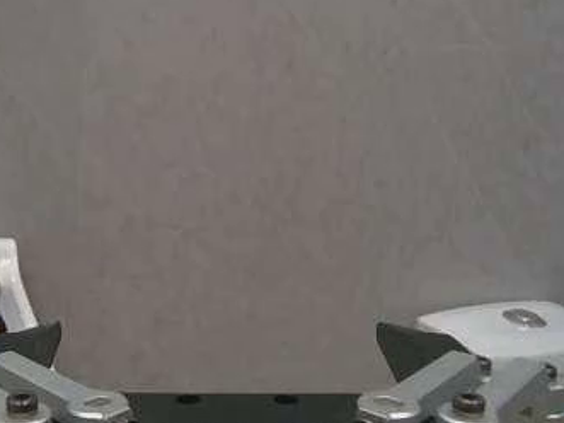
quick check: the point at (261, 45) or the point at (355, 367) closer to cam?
the point at (261, 45)
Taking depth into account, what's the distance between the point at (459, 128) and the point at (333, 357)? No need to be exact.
about 15 inches
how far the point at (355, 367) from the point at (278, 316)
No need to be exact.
about 6 inches
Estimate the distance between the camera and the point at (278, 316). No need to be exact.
about 38 inches
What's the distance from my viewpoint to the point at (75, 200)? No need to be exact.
about 31 inches
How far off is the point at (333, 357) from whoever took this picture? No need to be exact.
about 40 inches
